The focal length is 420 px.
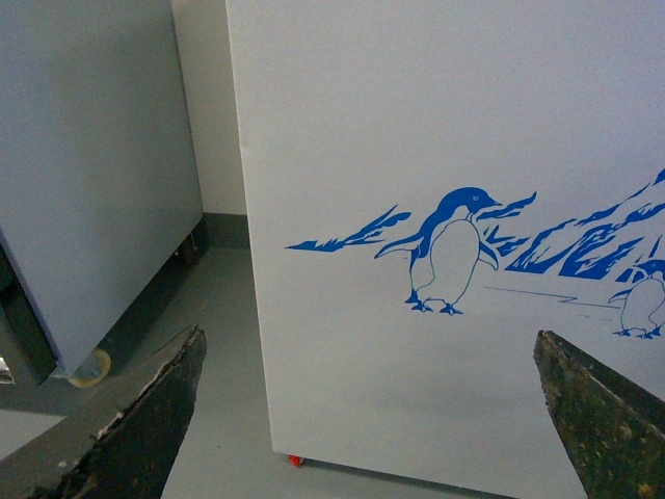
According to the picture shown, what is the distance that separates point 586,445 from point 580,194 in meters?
0.293

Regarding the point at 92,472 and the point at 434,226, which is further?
the point at 434,226

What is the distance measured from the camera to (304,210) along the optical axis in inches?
14.91

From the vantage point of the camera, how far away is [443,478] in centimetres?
53.1

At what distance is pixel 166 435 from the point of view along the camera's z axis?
8.2 cm

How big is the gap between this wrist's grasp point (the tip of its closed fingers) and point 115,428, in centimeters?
5.7

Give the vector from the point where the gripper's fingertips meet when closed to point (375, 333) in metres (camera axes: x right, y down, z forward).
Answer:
(0.036, 0.060, 0.332)

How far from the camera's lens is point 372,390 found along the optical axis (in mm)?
474

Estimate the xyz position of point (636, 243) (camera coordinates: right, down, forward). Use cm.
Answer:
(24.7, -1.0, 33.3)

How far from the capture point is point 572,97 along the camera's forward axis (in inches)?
11.58

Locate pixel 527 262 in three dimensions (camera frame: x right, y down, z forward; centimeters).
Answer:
(17.0, 0.6, 35.9)

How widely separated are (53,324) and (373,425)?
0.480 m

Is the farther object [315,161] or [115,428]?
[315,161]

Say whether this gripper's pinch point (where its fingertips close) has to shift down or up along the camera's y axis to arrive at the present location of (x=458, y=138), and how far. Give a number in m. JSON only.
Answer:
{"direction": "up", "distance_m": 0.112}

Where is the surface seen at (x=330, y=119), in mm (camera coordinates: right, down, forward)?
(-1, -110, 333)

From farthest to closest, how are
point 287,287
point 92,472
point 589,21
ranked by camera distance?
point 287,287 → point 589,21 → point 92,472

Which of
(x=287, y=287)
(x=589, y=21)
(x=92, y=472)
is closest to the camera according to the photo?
(x=92, y=472)

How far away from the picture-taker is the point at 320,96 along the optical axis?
0.326 meters

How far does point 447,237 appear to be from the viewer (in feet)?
1.193

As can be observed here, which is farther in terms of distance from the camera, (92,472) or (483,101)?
(483,101)

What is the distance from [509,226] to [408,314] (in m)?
0.130

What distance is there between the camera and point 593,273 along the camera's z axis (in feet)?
1.159

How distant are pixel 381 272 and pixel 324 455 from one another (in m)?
0.310

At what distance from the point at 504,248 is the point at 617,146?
111 millimetres

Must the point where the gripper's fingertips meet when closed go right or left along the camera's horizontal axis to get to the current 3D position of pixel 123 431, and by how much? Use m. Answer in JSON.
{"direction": "left", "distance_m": 0.043}

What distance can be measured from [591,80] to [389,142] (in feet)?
0.482

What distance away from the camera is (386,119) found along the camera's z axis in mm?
324
